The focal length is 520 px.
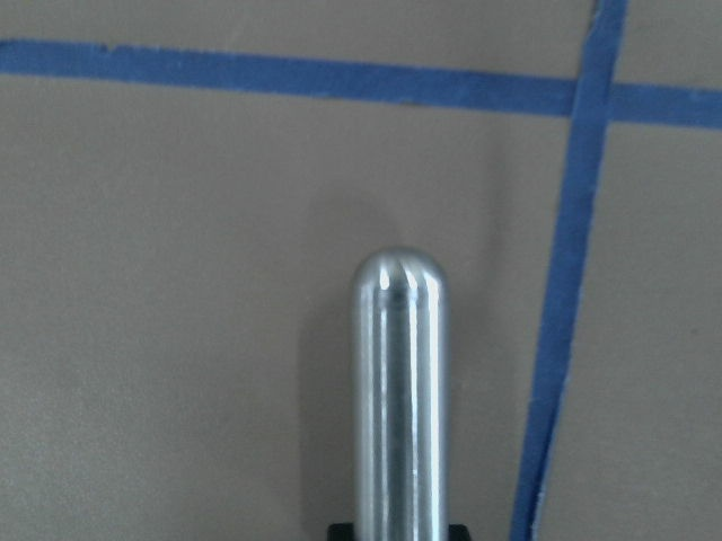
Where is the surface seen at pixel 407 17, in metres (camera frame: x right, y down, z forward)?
(0.013, -0.073, 0.149)

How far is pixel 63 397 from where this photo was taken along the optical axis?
0.565ft

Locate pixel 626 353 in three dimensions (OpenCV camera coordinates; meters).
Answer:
(0.080, 0.024, 0.159)

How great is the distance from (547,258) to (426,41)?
0.072 m

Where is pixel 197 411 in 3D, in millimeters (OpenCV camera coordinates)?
(-53, 45, 170)

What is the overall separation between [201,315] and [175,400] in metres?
0.030

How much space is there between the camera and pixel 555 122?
151 mm

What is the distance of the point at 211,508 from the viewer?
0.174m

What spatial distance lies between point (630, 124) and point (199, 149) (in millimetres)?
127

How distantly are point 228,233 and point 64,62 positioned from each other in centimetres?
7.1

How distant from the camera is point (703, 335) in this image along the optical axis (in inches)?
6.18

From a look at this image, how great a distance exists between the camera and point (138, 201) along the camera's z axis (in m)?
0.163

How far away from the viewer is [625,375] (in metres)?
0.160

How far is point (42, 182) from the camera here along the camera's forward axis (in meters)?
0.164

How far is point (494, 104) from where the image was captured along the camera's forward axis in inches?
5.95

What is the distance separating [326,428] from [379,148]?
89 mm

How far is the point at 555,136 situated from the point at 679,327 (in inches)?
2.69

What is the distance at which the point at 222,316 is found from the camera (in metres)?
0.166
